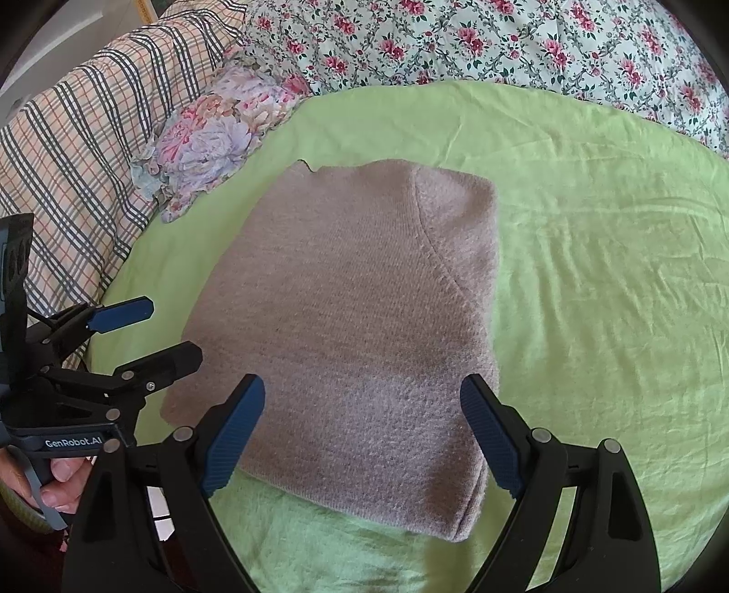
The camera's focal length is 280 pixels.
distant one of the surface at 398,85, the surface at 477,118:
The surface at 398,85
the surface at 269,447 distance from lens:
134 mm
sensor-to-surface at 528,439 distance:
66 mm
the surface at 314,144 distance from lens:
397 mm
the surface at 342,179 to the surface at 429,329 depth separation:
93 mm
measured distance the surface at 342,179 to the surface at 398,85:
363 mm
